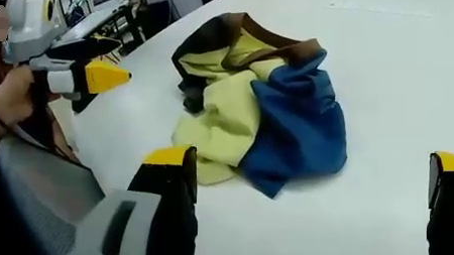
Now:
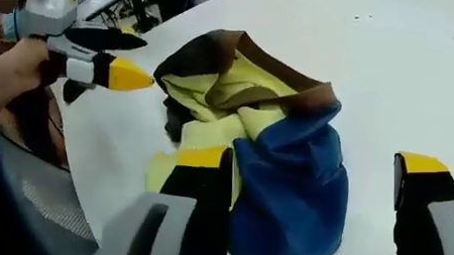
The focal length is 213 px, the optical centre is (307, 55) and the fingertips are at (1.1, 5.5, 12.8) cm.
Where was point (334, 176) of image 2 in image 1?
[330, 106]
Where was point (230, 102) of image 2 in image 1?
[242, 62]
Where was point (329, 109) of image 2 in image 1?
[317, 54]
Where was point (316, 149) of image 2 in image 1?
[314, 78]
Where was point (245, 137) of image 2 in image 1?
[258, 80]
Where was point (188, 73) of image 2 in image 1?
[203, 50]
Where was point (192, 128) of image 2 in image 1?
[212, 88]
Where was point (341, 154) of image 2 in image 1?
[333, 90]
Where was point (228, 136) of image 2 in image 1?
[244, 82]
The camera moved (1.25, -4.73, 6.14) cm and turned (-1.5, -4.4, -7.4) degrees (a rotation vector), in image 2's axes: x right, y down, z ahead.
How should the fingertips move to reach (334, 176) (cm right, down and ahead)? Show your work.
Match in image 1: (330, 106)
Lens distortion: too large to triangulate
Depth ≈ 15.1 cm
Right of the camera ≈ 2.2 cm
Down from the camera ≈ 9.8 cm
From the fingertips = (right, down, depth) − fingertips = (2.2, 9.8, 15.1) − (1.1, 5.5, 12.8) = (1.1, 4.3, 2.3) cm
Between the fingers? no
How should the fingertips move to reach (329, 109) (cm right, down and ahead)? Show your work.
Match in image 1: (317, 54)
Lens distortion: small
Without the rotation = (317, 54) rotated by (1.5, 4.4, 7.4) degrees = (334, 51)
Disparity in y = 51 − 109 = -58 px
Pixels from centre = 51 − 55 = -4 px
Depth = (focal length × move down − pixels from centre × move ahead) ÷ disparity = (213 × (-4.73) − (-4) × 6.14) ÷ (-58) = (-1007.49 − (-24.56)) ÷ (-58) = -982.93 ÷ (-58) = 16.9 cm
Right of the camera = (x − centre x) × depth ÷ focal length = (329 − 307) × 16.9 ÷ 213 = 1.7 cm
Down from the camera = (y − centre y) × depth ÷ focal length = (109 − 55) × 16.9 ÷ 213 = 4.3 cm
From the fingertips = (right, down, depth) − fingertips = (1.7, 4.3, 16.9) − (1.1, 5.5, 12.8) = (0.6, -1.2, 4.1) cm
Between the fingers? no
